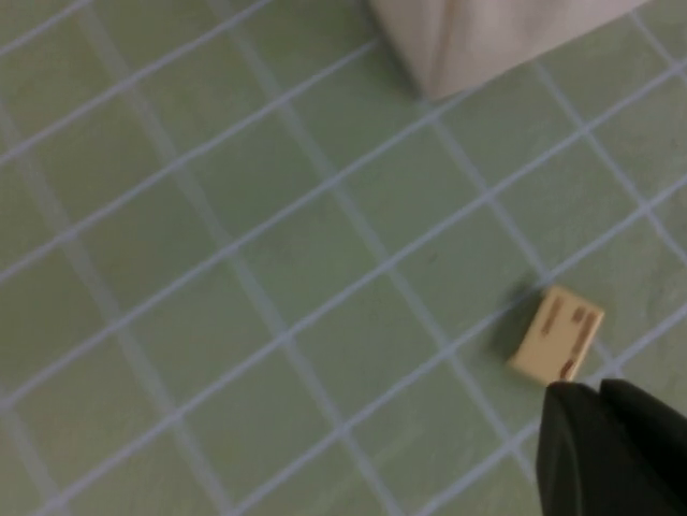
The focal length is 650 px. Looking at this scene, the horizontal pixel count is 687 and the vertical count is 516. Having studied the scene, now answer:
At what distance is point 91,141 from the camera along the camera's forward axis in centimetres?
27.9

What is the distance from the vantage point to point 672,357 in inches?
10.36

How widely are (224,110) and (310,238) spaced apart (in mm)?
69

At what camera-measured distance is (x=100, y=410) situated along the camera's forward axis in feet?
0.839

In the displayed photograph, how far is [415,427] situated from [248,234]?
0.104 m

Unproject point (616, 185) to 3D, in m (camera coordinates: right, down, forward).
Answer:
(0.118, -0.035, 0.279)

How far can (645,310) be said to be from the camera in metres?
0.267

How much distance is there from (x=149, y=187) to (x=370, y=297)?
0.104 meters

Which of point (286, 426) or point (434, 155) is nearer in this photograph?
point (286, 426)

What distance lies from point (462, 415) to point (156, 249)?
14.1 cm

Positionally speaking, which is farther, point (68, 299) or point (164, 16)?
point (164, 16)

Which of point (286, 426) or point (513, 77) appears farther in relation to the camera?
point (513, 77)

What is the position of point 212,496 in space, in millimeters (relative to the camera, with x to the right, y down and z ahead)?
(-49, 88, 250)

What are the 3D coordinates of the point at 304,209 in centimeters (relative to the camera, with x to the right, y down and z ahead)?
(-1.5, -2.5, 27.5)

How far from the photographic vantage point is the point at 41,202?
0.273 metres

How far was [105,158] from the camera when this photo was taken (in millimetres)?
277

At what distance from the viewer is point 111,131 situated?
280 millimetres

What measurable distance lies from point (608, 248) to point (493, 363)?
69 millimetres

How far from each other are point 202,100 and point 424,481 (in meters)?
0.184

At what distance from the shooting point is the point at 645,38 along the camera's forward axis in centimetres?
29.4

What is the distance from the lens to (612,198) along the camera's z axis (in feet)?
0.911
